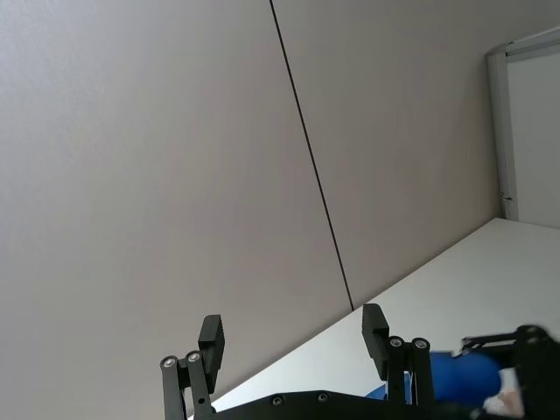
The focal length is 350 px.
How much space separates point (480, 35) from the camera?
2.148 feet

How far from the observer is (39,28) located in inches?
14.23

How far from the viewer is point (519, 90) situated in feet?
2.07

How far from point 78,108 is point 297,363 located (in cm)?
46.7

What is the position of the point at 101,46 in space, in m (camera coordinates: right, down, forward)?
(-0.204, -0.180, 0.389)

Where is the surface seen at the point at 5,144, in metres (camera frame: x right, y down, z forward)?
(-0.293, -0.064, 0.363)

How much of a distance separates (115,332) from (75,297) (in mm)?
68

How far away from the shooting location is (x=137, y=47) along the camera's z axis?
0.41 m

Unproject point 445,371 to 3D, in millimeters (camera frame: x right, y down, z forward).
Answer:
(110, 111, 228)

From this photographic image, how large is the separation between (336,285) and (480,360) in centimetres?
36.6

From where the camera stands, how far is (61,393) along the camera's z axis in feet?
1.39

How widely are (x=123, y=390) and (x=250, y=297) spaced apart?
20.9 centimetres

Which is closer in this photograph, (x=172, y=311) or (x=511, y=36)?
(x=172, y=311)

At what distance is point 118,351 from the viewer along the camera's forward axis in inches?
17.63

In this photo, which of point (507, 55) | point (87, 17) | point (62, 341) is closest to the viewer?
point (87, 17)

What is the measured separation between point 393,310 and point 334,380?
6.65 inches

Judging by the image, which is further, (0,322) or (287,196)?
(287,196)

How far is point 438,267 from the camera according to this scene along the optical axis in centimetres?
66.7

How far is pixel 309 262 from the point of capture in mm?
564

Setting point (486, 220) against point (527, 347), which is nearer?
point (527, 347)

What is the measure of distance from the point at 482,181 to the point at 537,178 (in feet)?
0.32

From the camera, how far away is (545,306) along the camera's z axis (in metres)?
0.51

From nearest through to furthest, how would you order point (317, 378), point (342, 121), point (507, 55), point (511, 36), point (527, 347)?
1. point (527, 347)
2. point (317, 378)
3. point (342, 121)
4. point (507, 55)
5. point (511, 36)
